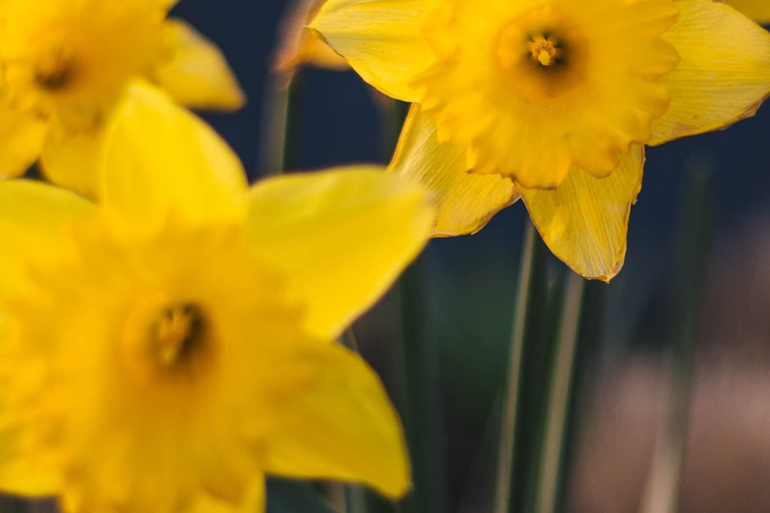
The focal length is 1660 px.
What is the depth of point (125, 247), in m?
0.254
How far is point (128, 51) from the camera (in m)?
0.315
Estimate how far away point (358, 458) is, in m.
0.255
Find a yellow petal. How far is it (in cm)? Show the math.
Pixel: (338, 237)
Edge pixels: (261, 257), (432, 212)
Size in pixels = √((432 − 261)² + (257 − 212)²) = 177 px
Physical size ≈ 2.8 cm
Distance = focal length × physical size / size in pixels = 1660 × 2.8 / 177 = 26.3 cm
